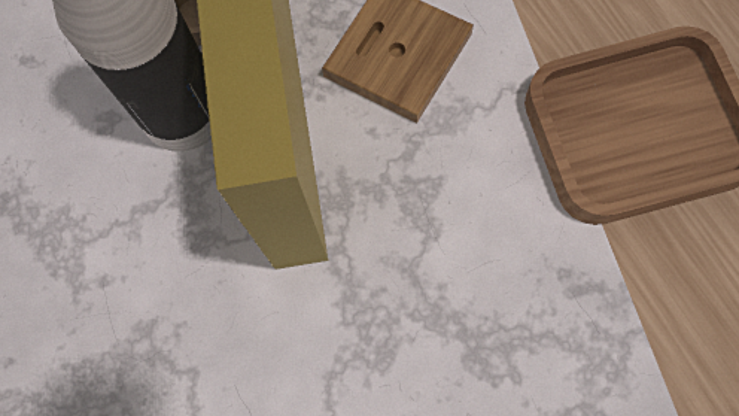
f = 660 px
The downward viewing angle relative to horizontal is 71 deg.
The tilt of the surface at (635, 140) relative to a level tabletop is 0 deg.
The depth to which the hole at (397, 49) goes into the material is 0.006 meters.
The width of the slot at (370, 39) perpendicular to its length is 0.006 meters.
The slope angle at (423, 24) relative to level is 0 deg.
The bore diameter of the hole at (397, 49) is 0.009 meters.
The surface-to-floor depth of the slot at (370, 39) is 0.008 meters.
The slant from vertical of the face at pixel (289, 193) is 0 deg.
